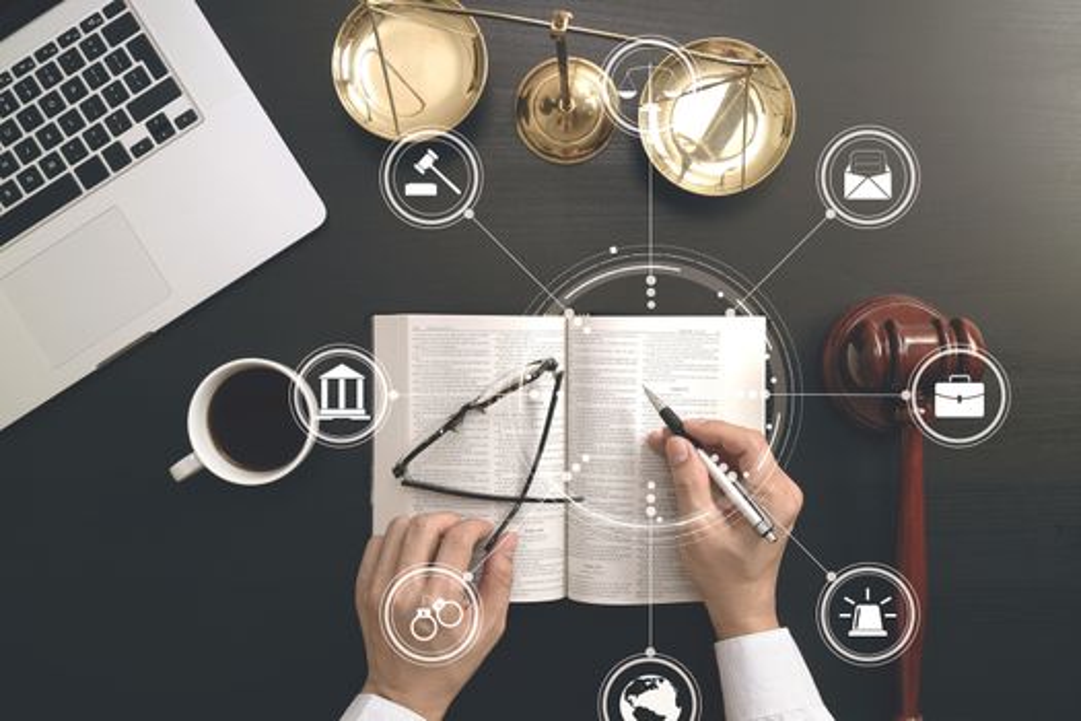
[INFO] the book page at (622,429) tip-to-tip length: 20 centimetres
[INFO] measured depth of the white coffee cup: 70 centimetres
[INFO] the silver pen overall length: 13 centimetres
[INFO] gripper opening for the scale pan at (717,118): 10 centimetres
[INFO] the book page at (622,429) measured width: 13 centimetres
